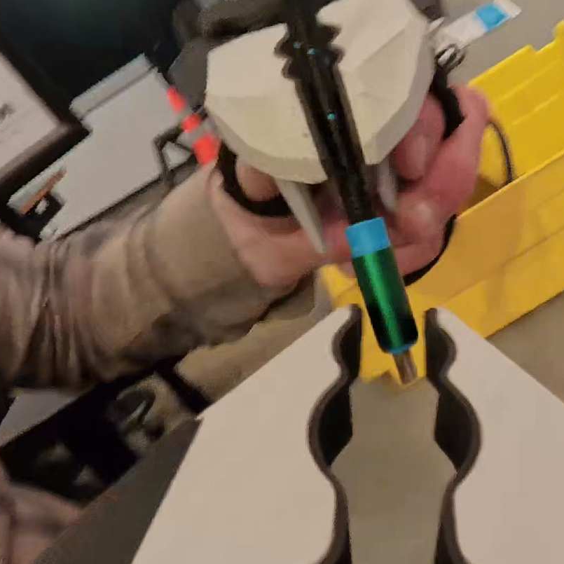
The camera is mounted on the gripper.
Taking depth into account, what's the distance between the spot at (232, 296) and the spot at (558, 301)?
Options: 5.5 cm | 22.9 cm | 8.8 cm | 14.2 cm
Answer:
22.9 cm
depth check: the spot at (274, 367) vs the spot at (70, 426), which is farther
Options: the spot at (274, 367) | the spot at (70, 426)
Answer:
the spot at (70, 426)
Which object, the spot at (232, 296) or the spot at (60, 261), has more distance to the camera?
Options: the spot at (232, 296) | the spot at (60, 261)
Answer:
the spot at (60, 261)
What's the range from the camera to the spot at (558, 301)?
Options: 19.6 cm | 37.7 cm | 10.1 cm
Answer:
37.7 cm
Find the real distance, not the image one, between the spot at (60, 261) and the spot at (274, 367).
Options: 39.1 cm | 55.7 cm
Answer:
39.1 cm
